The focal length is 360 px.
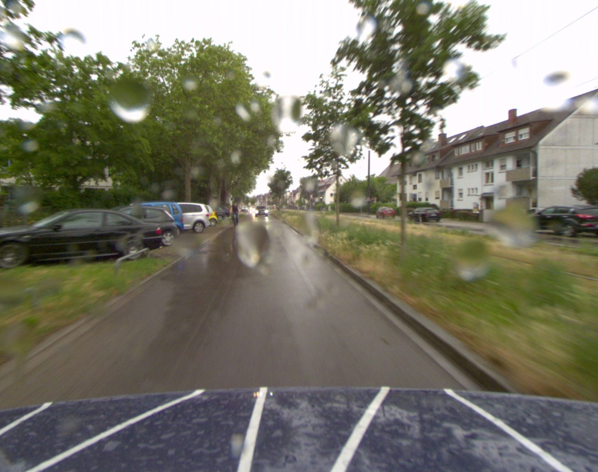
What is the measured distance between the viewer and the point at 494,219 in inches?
1345

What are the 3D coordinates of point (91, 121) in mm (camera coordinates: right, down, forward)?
(-10012, -5470, 15905)

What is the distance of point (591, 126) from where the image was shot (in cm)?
3438

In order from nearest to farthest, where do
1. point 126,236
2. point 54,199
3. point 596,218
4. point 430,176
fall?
point 126,236
point 54,199
point 596,218
point 430,176

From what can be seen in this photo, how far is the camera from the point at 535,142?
34.3 meters

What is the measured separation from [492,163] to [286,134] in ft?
84.9

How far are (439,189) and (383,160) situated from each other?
4795 cm

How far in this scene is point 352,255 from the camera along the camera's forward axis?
29.9 feet

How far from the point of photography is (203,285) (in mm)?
7515

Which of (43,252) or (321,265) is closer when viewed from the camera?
(43,252)

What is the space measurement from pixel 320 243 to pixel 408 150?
4968 millimetres

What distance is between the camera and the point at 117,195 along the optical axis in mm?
21329

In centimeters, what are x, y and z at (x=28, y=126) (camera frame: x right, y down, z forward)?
(-1240, -496, 1489)

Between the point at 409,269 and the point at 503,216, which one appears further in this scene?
the point at 503,216

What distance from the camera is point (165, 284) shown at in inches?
298

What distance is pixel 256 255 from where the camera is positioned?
1157cm

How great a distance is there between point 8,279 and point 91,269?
224cm

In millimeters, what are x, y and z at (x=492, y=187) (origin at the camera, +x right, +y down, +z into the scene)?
(20701, -5376, 41193)

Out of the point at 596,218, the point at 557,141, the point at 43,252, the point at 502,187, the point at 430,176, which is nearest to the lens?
the point at 43,252

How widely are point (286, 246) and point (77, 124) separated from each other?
36.1 ft

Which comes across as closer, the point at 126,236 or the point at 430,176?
the point at 126,236

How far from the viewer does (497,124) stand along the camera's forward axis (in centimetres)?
4763

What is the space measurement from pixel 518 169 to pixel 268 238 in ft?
98.0
